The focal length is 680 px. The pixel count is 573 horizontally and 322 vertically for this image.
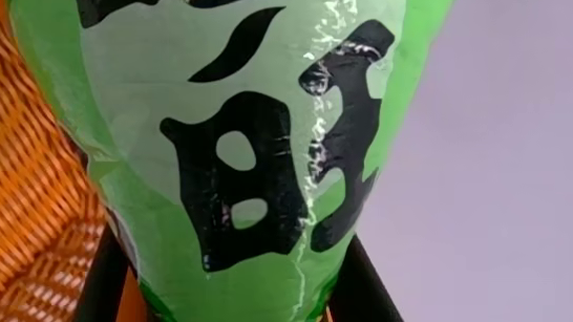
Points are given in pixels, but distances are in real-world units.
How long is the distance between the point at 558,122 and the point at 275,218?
1.365 ft

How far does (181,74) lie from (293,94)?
0.035 ft

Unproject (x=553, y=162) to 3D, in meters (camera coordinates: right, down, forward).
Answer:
(0.161, 0.002, 0.460)

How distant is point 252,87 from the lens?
66mm

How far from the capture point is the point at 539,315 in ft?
1.616

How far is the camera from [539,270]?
482mm

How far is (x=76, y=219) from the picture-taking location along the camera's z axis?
0.358 m

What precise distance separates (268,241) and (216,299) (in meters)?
0.010

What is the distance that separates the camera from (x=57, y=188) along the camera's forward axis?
0.356 m

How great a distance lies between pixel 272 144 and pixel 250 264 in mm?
15

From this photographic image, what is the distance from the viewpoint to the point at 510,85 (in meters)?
0.453

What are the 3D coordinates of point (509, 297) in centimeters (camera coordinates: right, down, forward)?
(14.8, 9.4, 49.3)

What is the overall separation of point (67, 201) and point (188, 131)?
313mm

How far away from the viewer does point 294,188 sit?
0.232ft

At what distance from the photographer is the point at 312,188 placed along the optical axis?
0.071 m

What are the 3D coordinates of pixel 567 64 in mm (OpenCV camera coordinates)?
(161, -55, 444)

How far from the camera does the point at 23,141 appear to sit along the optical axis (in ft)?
1.121
